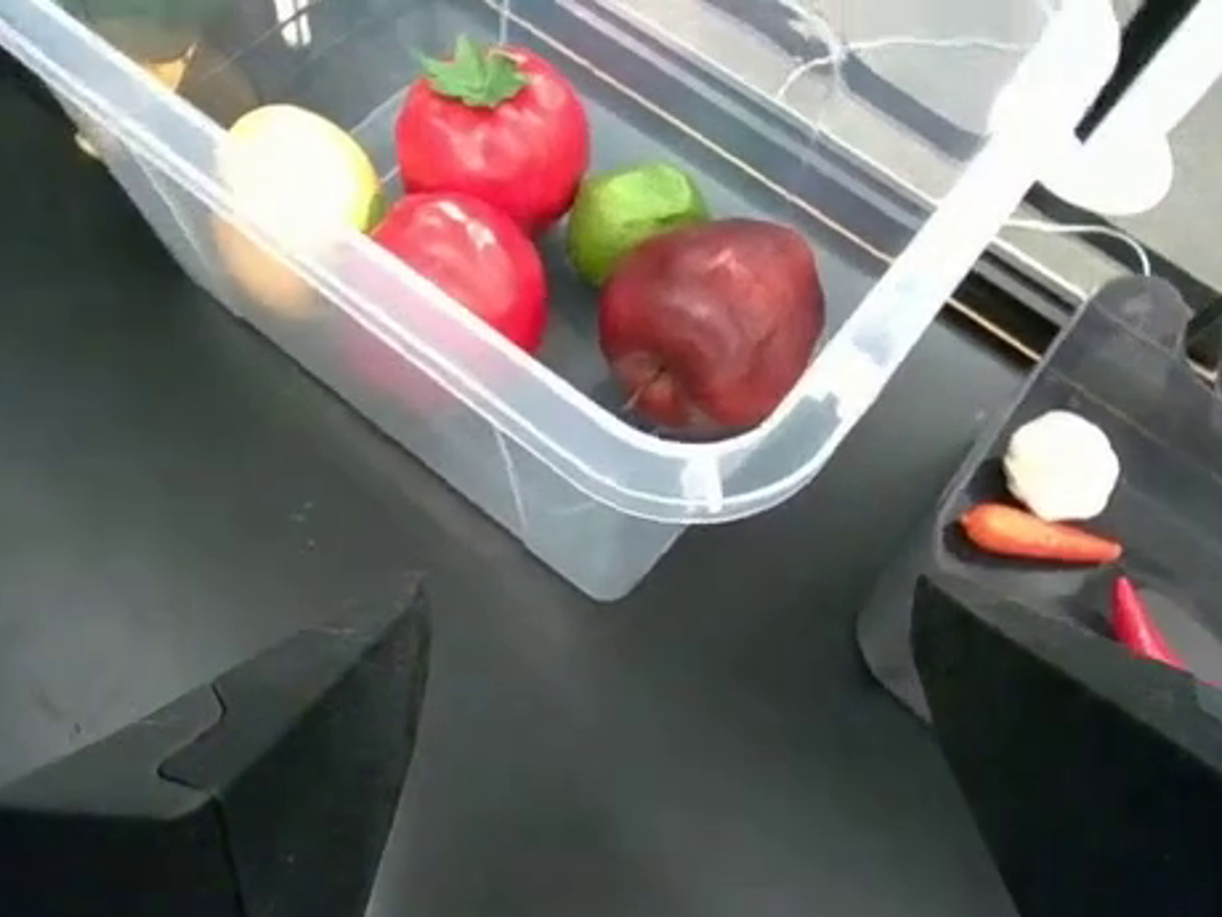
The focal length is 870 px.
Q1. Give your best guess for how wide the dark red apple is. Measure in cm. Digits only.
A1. 7.4

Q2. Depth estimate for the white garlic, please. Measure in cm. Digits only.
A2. 29.9

